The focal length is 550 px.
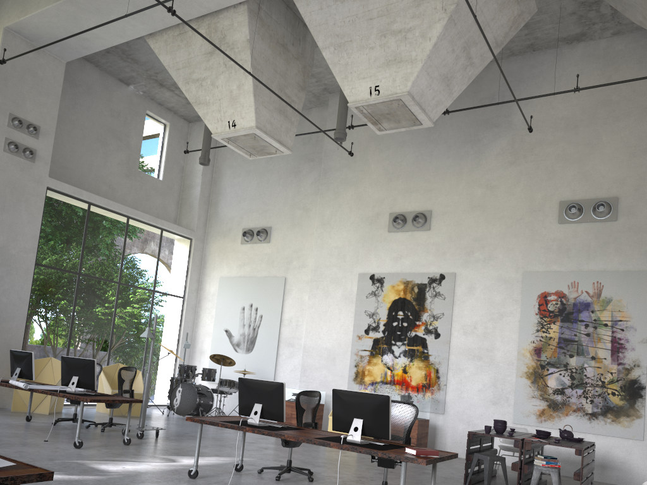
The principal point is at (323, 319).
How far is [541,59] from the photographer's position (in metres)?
11.6

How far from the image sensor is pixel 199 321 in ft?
53.3

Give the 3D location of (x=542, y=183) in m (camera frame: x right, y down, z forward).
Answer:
(4.42, -2.75, 11.21)

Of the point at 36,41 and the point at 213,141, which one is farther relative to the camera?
the point at 213,141

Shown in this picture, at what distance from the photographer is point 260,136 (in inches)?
417

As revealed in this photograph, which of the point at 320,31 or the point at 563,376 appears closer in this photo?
the point at 320,31

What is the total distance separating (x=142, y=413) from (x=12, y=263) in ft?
16.1

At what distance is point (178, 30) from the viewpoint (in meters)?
10.9

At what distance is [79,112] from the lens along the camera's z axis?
543 inches

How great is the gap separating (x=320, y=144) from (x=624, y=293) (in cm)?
840

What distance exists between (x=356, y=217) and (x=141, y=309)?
2348cm

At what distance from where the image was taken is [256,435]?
11.5 m

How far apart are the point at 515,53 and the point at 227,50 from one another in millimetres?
6083

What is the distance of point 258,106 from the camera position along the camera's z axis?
10.3 metres

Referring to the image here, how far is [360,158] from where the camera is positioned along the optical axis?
13.6 meters

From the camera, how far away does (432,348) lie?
1193 centimetres

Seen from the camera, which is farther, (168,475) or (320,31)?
(320,31)

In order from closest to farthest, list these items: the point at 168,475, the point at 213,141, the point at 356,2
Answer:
1. the point at 168,475
2. the point at 356,2
3. the point at 213,141

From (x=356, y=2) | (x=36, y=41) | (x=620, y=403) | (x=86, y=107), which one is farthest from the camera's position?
(x=86, y=107)

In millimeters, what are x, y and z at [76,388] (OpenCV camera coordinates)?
(-4172, 1168, 9384)

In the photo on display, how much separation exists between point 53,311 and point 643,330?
25.9 meters

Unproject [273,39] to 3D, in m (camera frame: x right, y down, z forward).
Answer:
(-0.96, -5.37, 10.63)

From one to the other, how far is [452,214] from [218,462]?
24.3 ft
